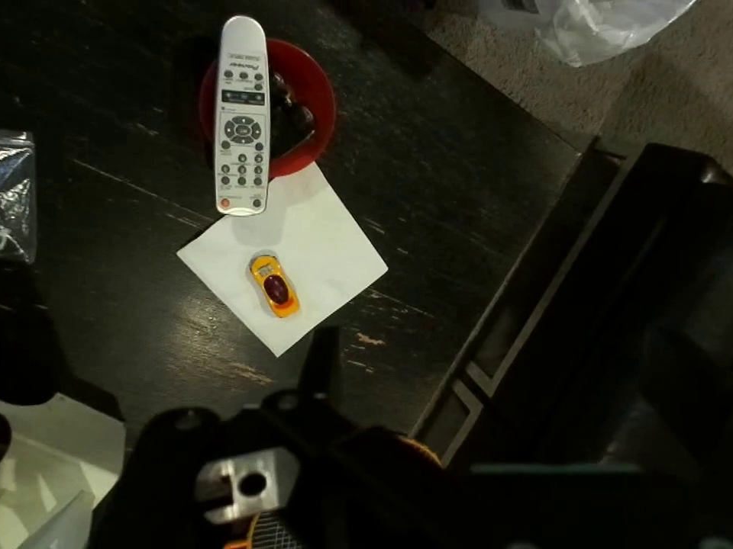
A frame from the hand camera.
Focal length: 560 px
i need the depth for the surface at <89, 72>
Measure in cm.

about 49.3 cm

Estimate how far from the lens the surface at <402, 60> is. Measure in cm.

about 57.6 cm

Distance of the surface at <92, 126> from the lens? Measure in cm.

about 50.9 cm

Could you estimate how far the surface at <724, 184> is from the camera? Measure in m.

about 0.920 m

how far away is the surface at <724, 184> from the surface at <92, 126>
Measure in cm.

about 93.9 cm

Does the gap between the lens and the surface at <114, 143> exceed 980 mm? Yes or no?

no

